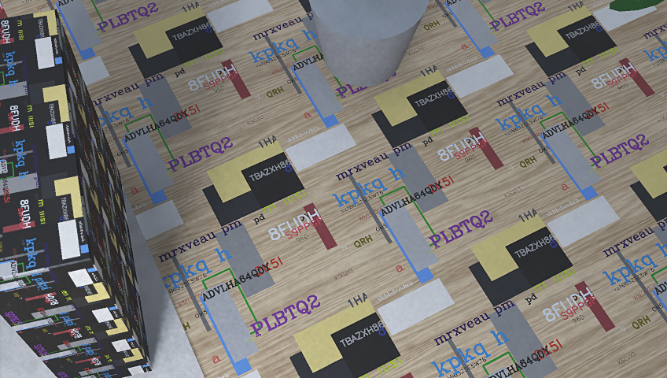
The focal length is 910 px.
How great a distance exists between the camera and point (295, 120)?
755mm

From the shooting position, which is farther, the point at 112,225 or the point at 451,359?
the point at 451,359

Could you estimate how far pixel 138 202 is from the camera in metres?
0.717

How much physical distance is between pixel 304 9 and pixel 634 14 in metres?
0.296

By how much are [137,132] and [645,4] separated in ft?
1.317

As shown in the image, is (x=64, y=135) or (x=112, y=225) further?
(x=112, y=225)

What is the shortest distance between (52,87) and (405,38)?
0.298 metres

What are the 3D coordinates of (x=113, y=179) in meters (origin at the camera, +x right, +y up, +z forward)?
(-0.161, 0.007, 0.667)

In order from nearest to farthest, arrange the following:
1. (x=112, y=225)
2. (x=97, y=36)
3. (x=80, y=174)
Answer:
(x=80, y=174)
(x=112, y=225)
(x=97, y=36)

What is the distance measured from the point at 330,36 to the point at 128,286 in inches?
9.71

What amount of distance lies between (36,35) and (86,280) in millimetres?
150

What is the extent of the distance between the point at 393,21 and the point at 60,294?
33.6 cm

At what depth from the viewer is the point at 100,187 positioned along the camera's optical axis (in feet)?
1.879

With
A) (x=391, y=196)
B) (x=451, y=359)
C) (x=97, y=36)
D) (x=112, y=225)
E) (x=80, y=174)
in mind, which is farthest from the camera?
(x=97, y=36)

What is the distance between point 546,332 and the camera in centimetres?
67.8

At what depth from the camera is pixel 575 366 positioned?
0.667m

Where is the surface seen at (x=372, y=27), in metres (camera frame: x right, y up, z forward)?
(0.030, 0.123, 0.694)

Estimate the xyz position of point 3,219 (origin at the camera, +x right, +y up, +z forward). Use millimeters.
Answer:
(-173, -16, 476)

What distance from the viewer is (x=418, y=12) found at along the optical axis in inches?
27.63

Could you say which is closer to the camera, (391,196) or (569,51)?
(391,196)

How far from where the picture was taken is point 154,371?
25.75 inches

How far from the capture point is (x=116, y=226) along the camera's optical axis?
621mm

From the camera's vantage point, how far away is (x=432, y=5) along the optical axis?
32.02 inches
